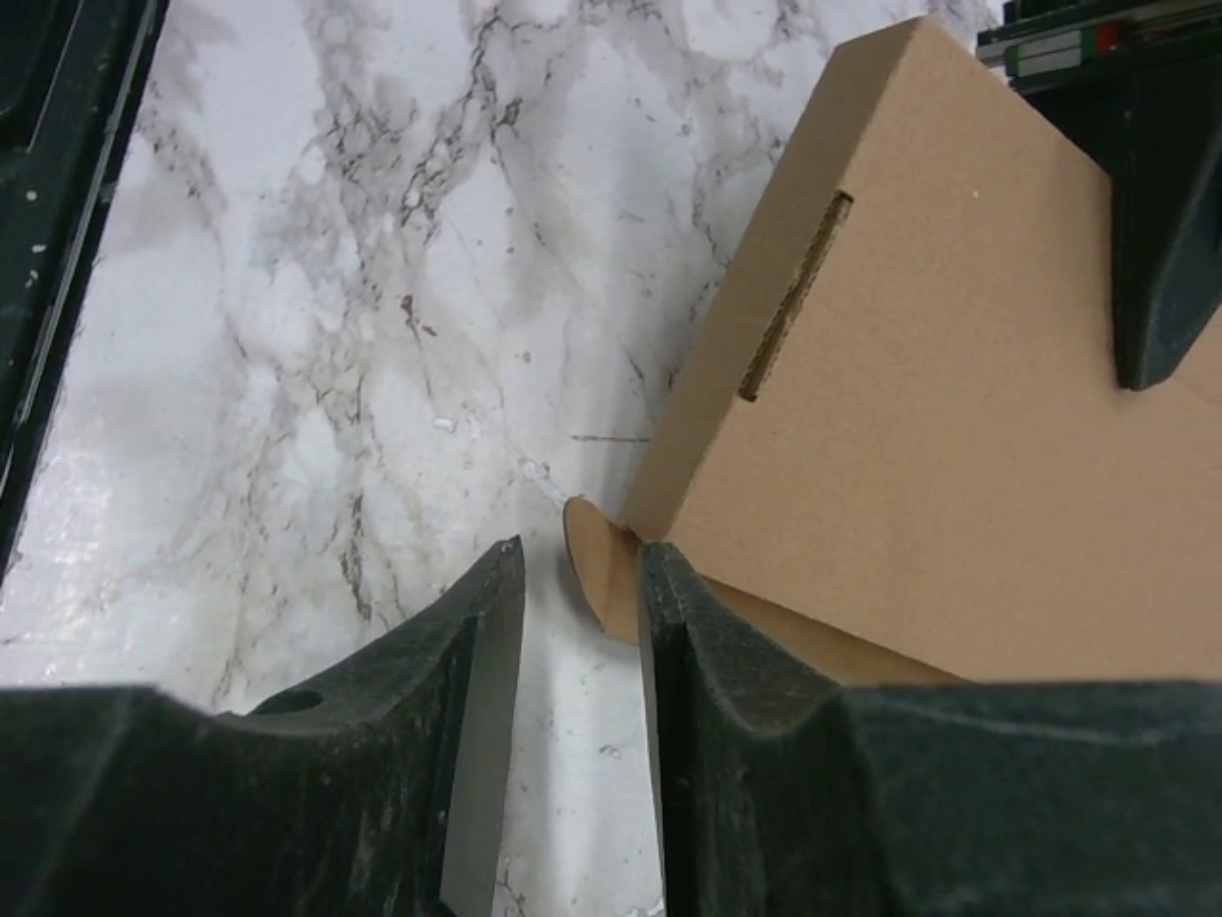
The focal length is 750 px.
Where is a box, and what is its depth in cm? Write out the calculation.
Location: (902, 453)
Endpoints: (888, 658), (1108, 181)
Apparent size = sqrt((1108 - 888)^2 + (658 - 181)^2) = 525 px
Physical size: about 13.0 cm
Depth = focal length * physical size / apparent size = 750 * 13.0 / 525 = 18.6 cm
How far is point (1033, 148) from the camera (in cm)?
17.3
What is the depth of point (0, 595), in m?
0.149
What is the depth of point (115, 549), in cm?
15.9
